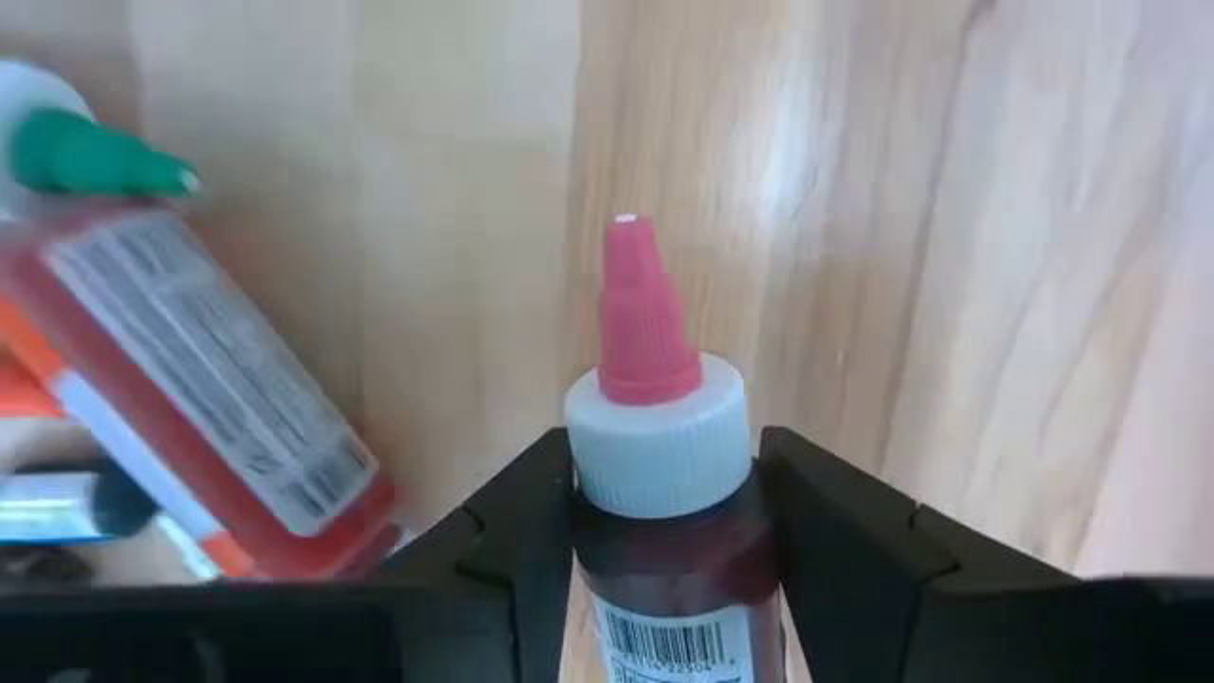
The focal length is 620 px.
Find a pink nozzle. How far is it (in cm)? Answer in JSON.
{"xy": [651, 359], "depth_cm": 8.5}
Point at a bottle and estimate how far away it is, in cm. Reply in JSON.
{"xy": [672, 524], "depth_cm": 8.5}
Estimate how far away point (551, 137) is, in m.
0.126
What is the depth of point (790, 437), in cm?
10.0
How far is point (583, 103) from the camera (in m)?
0.124
